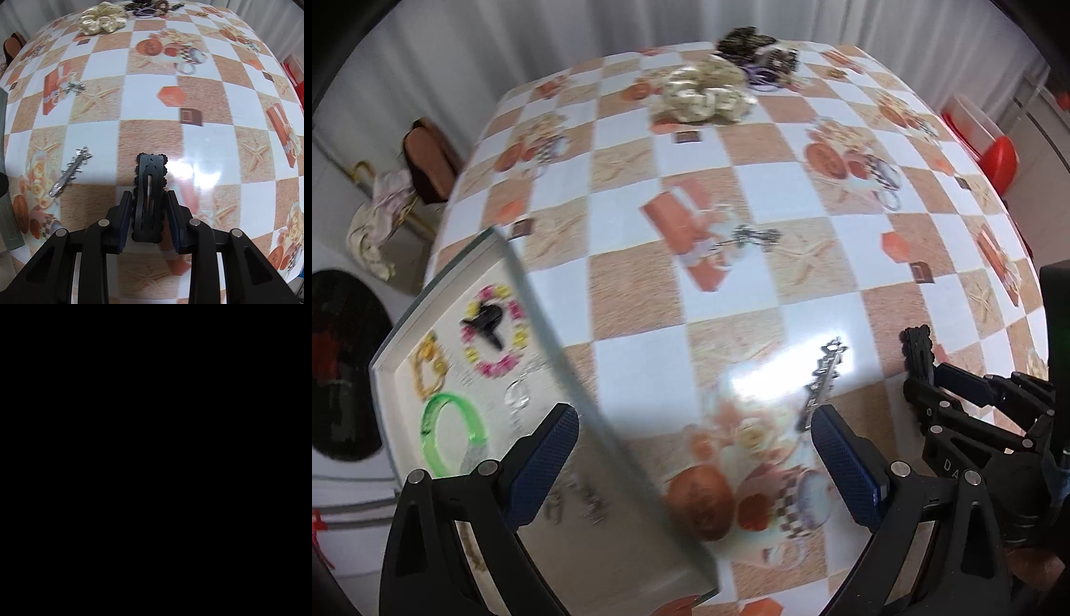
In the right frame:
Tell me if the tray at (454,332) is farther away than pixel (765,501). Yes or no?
yes
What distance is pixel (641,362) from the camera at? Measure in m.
0.184
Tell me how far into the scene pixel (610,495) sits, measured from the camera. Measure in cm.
15.5
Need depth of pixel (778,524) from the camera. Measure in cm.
14.8
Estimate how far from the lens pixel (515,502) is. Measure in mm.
57
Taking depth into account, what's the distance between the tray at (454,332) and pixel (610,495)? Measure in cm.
18.6
